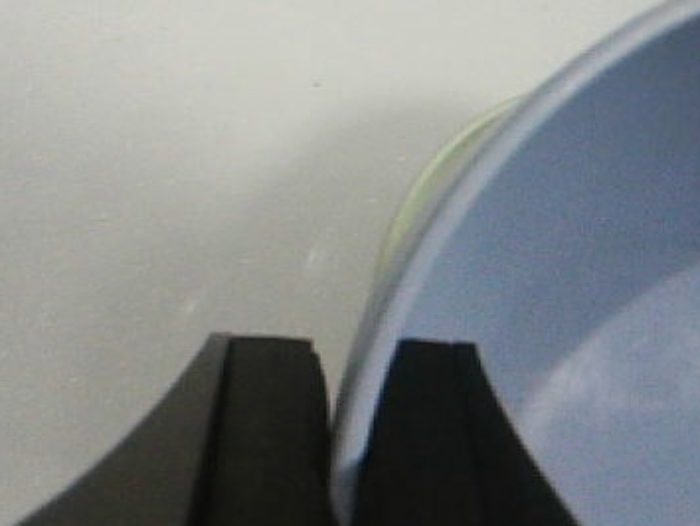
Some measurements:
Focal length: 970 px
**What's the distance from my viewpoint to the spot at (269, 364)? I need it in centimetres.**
Approximately 11.0 cm.

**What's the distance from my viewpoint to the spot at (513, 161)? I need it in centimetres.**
Approximately 13.0 cm.

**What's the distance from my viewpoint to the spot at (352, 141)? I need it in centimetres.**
Approximately 32.4 cm.

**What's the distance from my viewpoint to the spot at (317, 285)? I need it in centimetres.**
Approximately 31.7 cm.

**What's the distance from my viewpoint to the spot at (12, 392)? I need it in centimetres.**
Approximately 29.4 cm.

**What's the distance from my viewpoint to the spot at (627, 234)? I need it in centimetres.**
Approximately 15.3 cm.

